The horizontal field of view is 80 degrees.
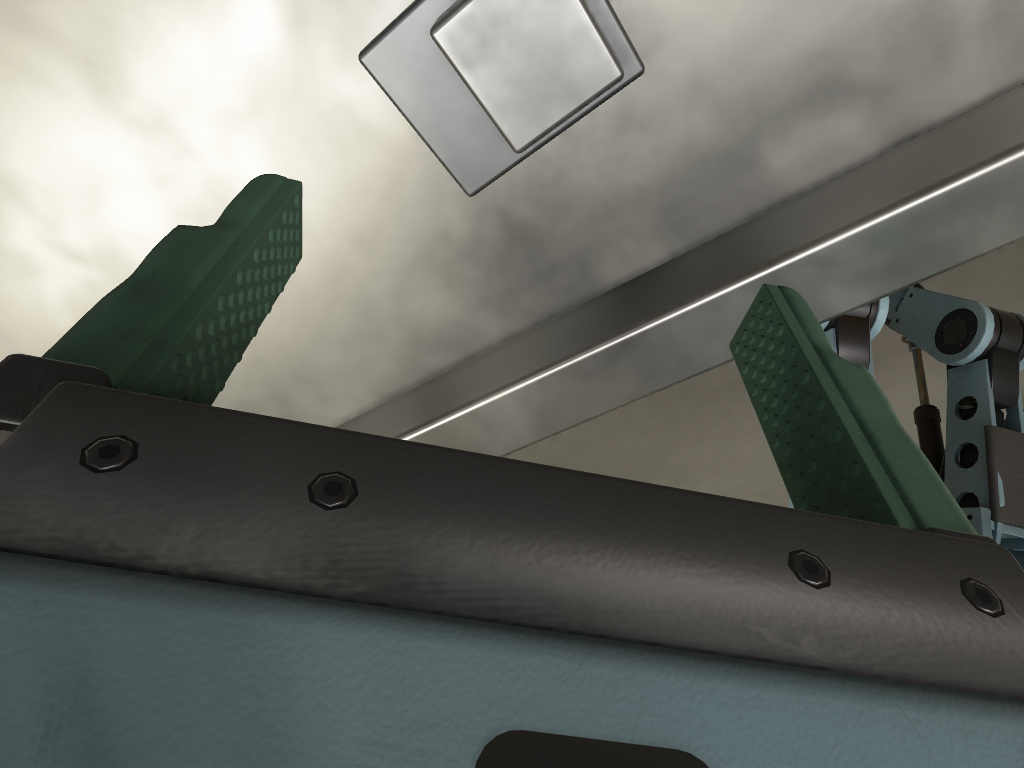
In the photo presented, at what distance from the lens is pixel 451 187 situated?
0.328 meters

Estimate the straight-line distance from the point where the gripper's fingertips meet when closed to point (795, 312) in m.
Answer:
0.061

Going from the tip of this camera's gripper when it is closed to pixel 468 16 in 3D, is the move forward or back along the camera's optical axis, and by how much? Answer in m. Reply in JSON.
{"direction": "forward", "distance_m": 0.084}

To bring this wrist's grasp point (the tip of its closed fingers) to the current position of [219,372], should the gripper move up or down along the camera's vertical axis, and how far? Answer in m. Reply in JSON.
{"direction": "down", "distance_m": 0.026}

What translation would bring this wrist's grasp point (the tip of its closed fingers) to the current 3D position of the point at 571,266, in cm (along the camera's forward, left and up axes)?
(20.6, -2.9, 4.0)

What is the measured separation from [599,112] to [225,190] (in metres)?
0.203

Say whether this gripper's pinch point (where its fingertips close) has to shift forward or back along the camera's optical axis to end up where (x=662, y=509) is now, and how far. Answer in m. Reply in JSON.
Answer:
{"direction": "back", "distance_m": 0.082}

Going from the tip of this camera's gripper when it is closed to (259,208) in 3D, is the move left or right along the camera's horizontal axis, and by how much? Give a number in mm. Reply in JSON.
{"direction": "left", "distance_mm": 56}

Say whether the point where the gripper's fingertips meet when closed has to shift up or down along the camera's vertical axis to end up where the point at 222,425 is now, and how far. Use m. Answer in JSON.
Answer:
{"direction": "down", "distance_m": 0.032}

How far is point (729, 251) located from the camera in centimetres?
32.1

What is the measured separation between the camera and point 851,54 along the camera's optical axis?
0.924ft

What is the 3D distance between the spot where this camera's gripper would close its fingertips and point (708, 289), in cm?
18.7

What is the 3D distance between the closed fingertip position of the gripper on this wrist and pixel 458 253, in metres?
0.212

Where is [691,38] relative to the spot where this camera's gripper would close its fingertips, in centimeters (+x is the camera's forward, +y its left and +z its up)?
(13.0, -7.7, 12.9)

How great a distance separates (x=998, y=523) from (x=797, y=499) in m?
0.854

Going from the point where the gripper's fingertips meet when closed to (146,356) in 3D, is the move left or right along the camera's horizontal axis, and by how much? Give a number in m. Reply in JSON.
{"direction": "left", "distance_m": 0.056}

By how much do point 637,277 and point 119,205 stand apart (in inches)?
11.54

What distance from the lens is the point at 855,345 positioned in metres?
0.798

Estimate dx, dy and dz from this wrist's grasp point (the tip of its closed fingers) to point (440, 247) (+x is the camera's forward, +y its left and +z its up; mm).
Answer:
(201, 46, 50)

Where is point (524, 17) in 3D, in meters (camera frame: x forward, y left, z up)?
(0.234, -0.005, 0.139)
